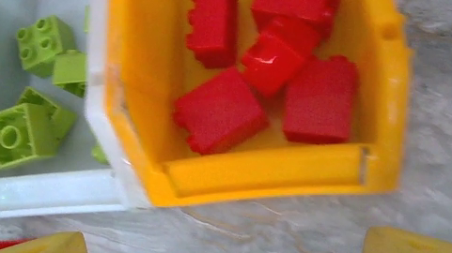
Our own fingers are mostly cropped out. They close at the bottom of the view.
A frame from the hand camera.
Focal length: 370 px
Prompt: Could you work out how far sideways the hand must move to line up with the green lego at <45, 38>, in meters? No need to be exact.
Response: Left 0.12m

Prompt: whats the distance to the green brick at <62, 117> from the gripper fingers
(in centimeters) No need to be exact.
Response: About 17cm

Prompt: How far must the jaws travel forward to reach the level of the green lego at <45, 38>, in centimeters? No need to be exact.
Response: About 17cm

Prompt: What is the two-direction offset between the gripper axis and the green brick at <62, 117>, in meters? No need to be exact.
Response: Left 0.10m and down 0.03m

